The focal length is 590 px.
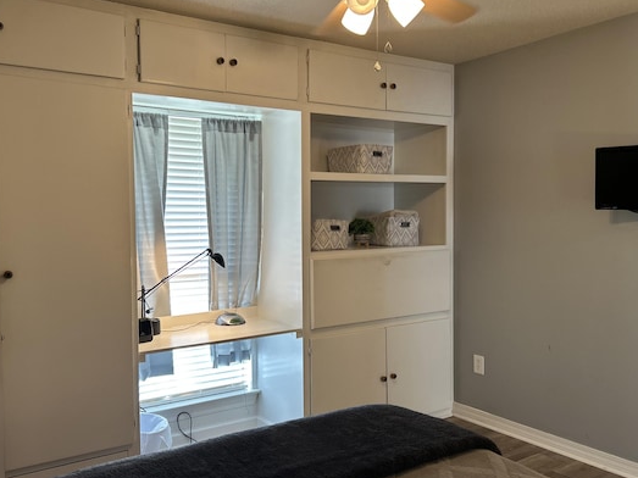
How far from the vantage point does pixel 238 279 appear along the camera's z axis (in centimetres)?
348

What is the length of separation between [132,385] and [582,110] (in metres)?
2.68

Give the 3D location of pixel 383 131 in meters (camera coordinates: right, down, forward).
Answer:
(0.44, -0.73, 3.99)

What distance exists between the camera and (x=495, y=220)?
363 cm

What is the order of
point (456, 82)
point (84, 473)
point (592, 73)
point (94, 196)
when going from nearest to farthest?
point (84, 473), point (94, 196), point (592, 73), point (456, 82)

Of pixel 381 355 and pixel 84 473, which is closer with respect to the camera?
pixel 84 473

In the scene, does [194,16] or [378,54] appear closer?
[194,16]

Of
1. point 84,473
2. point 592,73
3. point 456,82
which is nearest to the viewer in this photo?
point 84,473

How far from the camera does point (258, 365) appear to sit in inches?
142

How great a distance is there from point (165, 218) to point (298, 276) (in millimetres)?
802

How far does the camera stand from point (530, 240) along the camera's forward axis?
3448 millimetres

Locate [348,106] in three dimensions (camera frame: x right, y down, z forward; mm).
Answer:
(164, -749, 3328)

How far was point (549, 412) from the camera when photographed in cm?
339

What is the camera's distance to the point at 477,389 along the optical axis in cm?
379

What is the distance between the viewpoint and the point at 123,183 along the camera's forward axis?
260 centimetres

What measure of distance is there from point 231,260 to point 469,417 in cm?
185

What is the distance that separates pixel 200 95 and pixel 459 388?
2501mm

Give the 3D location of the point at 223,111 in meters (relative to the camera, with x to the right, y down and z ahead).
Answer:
(-0.52, -0.70, 3.20)

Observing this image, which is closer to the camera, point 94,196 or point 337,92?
point 94,196

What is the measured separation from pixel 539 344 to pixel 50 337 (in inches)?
103

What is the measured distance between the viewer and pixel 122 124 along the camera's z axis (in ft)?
8.49

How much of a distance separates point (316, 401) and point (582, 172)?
1.89m

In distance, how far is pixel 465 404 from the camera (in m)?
3.87
